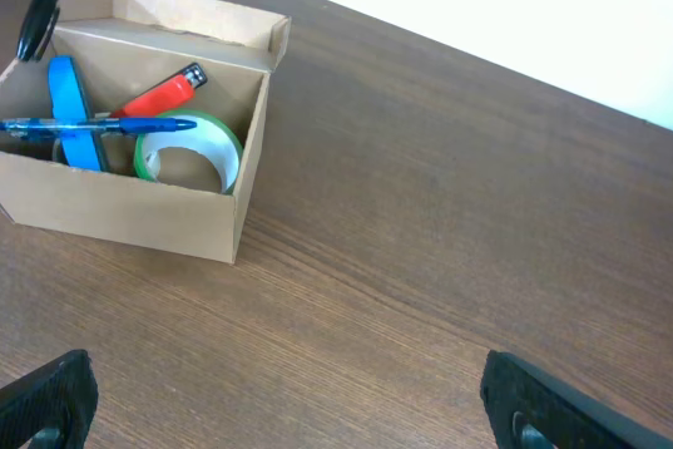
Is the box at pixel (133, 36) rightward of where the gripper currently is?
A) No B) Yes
A
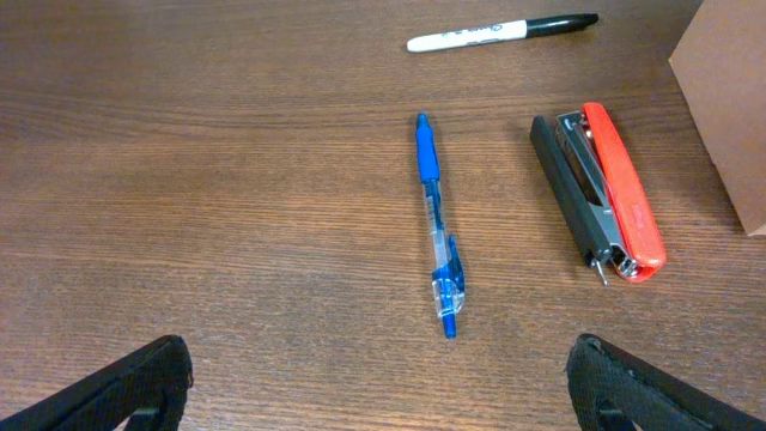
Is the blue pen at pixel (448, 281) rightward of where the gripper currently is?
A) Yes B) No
A
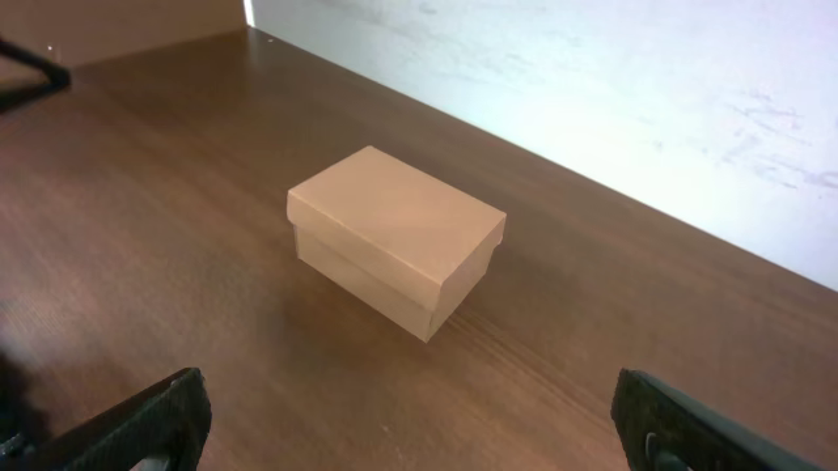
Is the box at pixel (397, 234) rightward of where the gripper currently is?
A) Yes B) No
B
